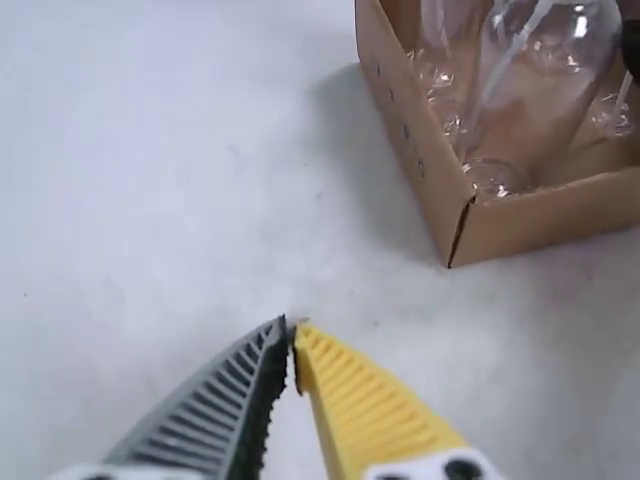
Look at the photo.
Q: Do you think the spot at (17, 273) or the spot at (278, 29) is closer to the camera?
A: The spot at (17, 273).
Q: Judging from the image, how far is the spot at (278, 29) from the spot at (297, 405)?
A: 11.1 inches.
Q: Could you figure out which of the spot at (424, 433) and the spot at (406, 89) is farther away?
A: The spot at (406, 89).
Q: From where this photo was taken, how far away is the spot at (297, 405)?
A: 8.1 inches.
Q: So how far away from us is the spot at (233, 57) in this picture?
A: 13.3 inches.
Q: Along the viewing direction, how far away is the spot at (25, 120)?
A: 12.7 inches.
